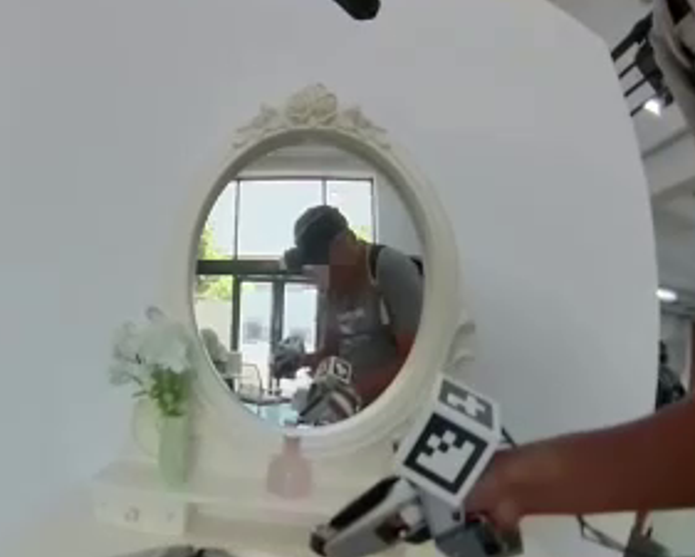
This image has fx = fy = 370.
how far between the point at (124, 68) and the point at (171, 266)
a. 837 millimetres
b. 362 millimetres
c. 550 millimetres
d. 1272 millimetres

c.

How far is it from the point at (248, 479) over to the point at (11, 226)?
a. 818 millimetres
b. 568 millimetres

a.

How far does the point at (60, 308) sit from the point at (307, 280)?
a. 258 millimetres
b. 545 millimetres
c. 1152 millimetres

b.

